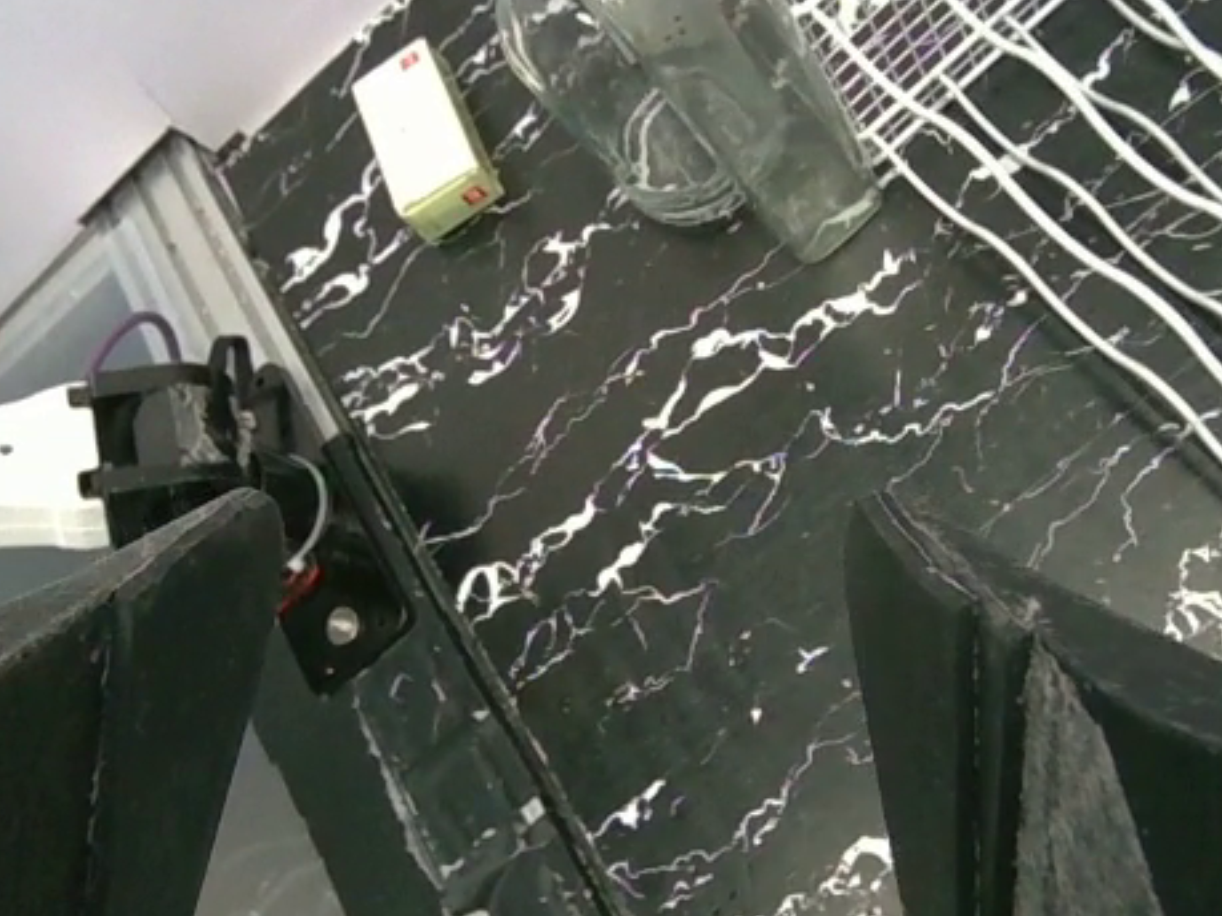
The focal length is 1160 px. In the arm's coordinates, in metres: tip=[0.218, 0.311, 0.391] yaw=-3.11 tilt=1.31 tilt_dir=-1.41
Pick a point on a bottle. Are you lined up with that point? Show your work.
Bottle: pixel (587, 81)
Where the gripper would land if lowered straight down: (1005, 757)
Offset right in the picture ≈ -0.114 m
Offset up in the picture ≈ 0.270 m
Picture right, in the arm's axes = (cos(yaw), sin(yaw)) = (cos(-3.11), sin(-3.11)) = (-1.000, -0.032)
Picture up, in the arm's axes = (-sin(yaw), cos(yaw)) = (0.032, -1.000)
Move = offset right · picture right + offset up · picture up = -0.114 · (-1.000, -0.032) + 0.270 · (0.032, -1.000) = (0.123, -0.266) m
Goal = tip + move = (0.218, 0.311) + (0.123, -0.266) = (0.341, 0.045) m
Length of the move = √(0.123² + (-0.266)²) = 0.293 m
Lined up (within 0.02 m)? 0.293 ≥ 0.02, so no
